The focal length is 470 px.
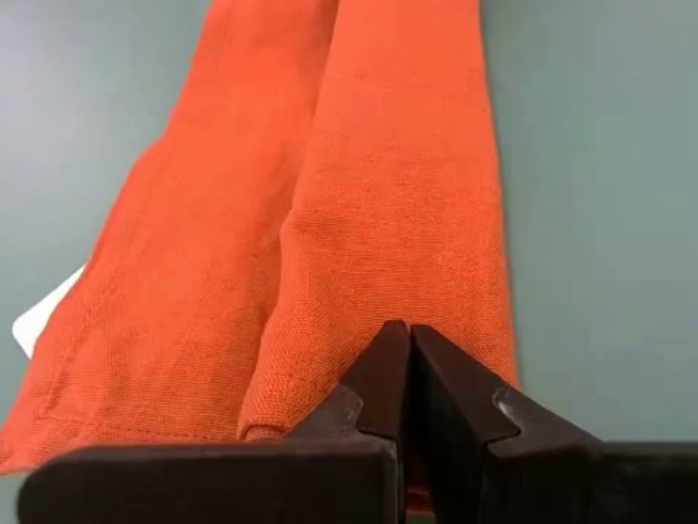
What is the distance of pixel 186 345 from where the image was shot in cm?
13.1

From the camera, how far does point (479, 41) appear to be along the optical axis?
0.504 ft

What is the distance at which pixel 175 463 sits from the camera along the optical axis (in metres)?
0.036

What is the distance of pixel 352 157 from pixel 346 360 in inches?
2.28

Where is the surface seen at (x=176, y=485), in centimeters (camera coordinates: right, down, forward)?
(-1.3, 1.7, 3.7)

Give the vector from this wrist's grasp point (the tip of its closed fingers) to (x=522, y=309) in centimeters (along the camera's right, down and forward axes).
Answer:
(3.0, -0.8, 1.0)

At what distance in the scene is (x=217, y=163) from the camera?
6.20 inches

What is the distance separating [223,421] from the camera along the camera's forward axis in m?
0.123

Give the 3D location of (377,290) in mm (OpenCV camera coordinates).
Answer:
(7, 7, 119)

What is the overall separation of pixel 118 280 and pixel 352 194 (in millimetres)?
76

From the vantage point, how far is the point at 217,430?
0.400 feet

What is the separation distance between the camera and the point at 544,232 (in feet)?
0.413

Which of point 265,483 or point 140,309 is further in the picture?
point 140,309

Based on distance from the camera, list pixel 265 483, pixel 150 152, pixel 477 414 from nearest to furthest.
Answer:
pixel 265 483, pixel 477 414, pixel 150 152

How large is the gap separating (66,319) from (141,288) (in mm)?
23

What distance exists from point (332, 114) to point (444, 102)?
3.5 centimetres

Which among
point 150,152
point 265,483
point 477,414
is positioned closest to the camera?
point 265,483

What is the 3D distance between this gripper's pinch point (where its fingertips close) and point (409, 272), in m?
0.021

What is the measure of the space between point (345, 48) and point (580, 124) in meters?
0.076

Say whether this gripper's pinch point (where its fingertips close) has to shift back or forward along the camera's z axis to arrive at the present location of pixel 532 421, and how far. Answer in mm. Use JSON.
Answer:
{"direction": "back", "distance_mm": 47}

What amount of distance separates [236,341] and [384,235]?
0.165ft

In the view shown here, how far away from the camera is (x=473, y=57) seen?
151mm

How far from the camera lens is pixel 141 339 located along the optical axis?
0.135m

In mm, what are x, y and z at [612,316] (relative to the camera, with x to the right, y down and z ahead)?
(65, 13, 112)

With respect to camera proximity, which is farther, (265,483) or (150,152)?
(150,152)

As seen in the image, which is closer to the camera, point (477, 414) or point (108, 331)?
point (477, 414)

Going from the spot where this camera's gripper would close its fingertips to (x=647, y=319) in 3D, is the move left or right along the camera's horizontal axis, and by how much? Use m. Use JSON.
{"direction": "right", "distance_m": 0.058}
